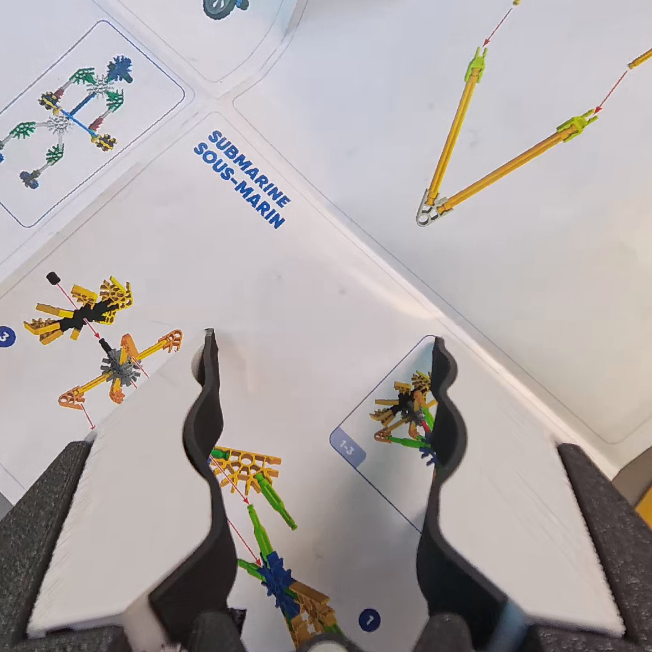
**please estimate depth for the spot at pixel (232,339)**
Roughly 0.15 m.

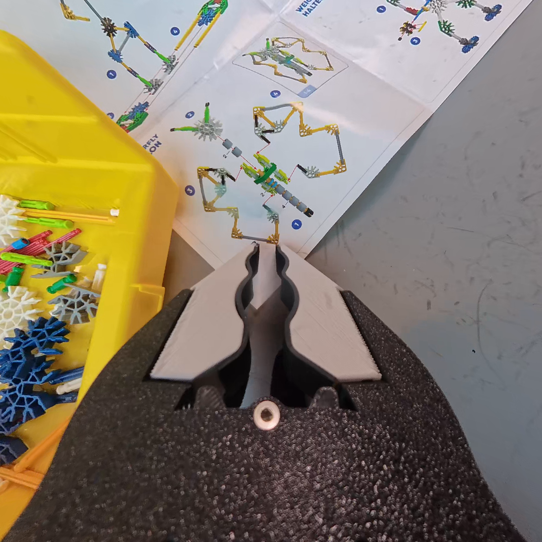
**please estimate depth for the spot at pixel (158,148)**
Roughly 0.17 m.

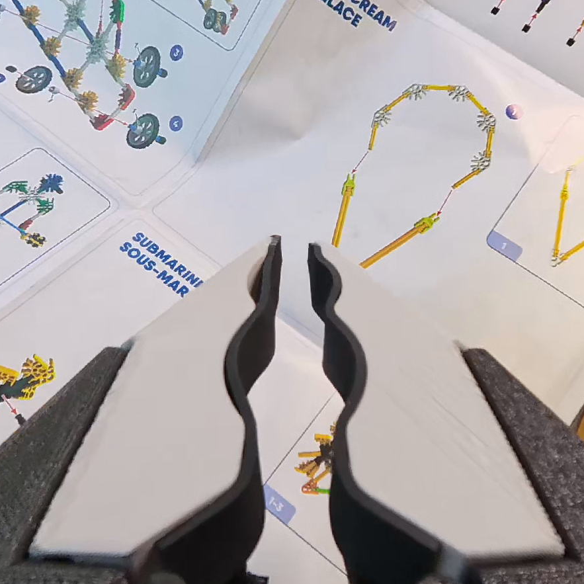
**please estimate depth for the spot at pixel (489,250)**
Roughly 0.20 m.

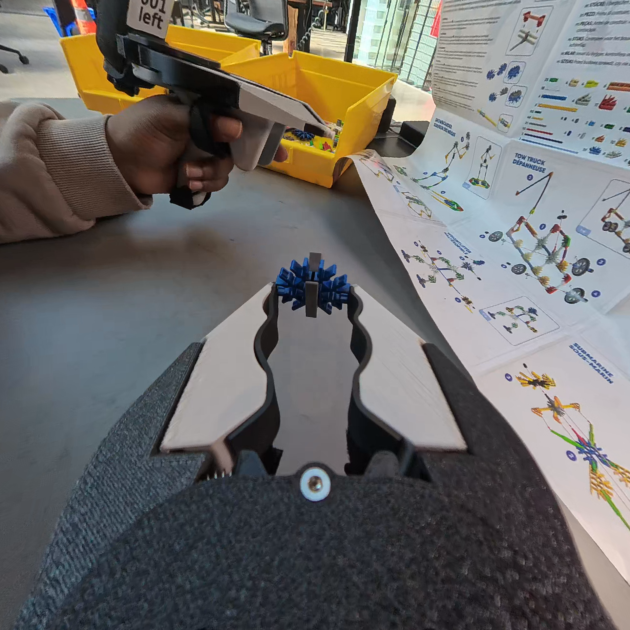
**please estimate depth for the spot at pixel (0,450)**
Roughly 0.16 m.

